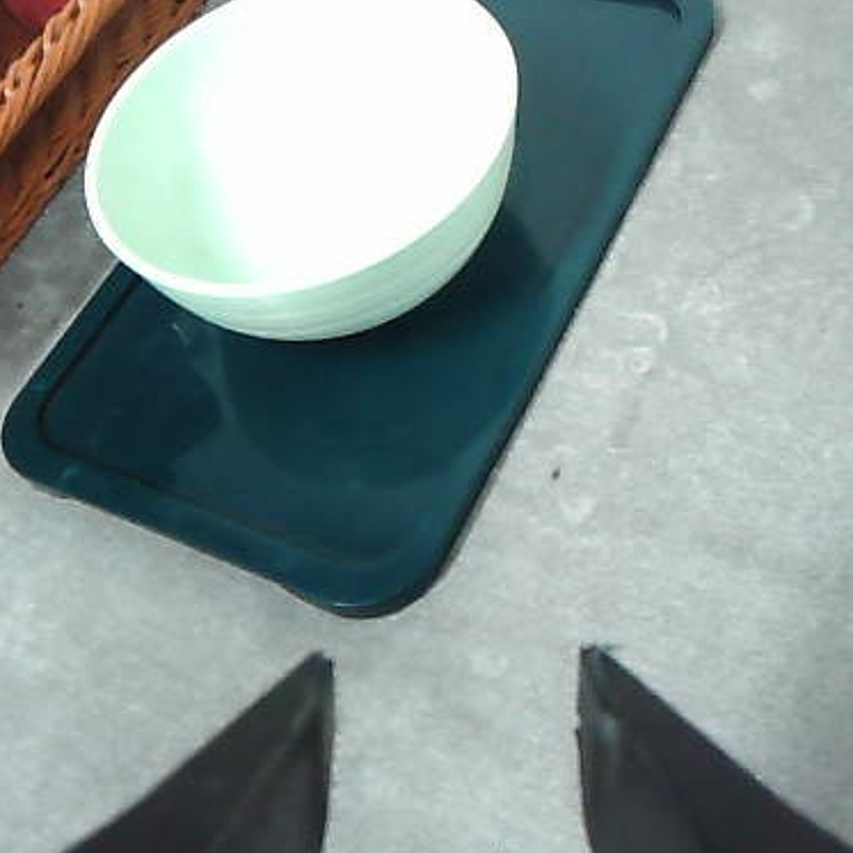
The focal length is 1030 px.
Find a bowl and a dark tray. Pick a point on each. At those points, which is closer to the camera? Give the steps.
Bowl: pixel (298, 170), depth ≈ 36.4 cm
Dark tray: pixel (328, 463), depth ≈ 31.7 cm
Depths: 31.7 < 36.4
Closer to the camera: dark tray
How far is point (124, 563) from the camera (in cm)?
31.9
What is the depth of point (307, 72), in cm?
35.5
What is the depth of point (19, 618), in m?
0.317
